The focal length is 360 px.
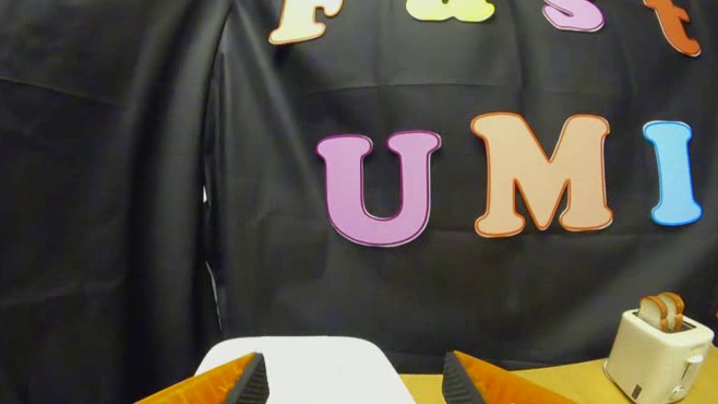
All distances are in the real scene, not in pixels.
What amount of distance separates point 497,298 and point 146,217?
70.4 cm

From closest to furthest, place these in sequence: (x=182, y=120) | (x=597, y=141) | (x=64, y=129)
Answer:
(x=64, y=129) < (x=597, y=141) < (x=182, y=120)

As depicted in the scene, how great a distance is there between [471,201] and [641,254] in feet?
1.338

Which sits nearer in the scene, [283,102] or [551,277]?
[551,277]

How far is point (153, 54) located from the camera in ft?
1.956

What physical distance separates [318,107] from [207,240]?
1.334 feet

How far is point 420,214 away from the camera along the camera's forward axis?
2.122 feet

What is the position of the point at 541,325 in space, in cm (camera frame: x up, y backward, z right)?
(-28.8, -60.6, 37.6)

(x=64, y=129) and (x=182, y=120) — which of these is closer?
(x=64, y=129)

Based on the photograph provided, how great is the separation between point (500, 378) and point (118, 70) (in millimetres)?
729

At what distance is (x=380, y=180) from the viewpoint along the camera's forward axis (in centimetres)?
66.8

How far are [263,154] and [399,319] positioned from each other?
1.560 ft

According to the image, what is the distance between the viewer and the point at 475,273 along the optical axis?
2.035 feet

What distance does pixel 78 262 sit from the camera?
41.0cm

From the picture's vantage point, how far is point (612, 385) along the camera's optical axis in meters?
0.448

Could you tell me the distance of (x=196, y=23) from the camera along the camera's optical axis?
2.358 feet

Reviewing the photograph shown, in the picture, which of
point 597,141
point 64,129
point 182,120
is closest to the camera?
point 64,129

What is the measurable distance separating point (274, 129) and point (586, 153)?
0.642m

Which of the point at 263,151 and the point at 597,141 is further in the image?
the point at 263,151

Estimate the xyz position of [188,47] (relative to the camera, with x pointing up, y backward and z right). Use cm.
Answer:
(42.6, -69.8, -41.3)

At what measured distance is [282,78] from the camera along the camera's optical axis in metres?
0.724

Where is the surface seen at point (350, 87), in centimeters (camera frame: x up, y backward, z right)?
(26.7, -68.5, -1.7)

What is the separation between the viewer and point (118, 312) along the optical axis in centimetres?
48.8
